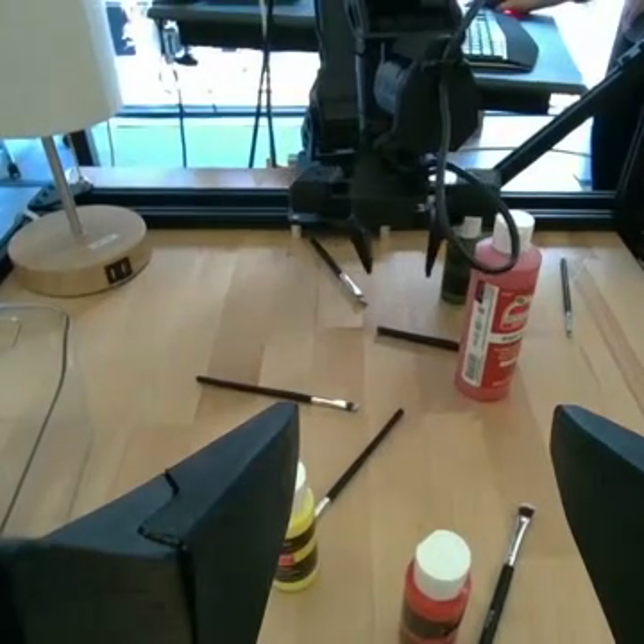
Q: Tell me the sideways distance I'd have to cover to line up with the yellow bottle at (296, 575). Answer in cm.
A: 6 left
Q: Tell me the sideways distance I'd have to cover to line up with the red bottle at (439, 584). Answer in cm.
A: 2 right
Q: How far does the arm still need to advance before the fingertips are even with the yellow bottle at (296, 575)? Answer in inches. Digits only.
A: 7
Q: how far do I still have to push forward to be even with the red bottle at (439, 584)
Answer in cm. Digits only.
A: 12
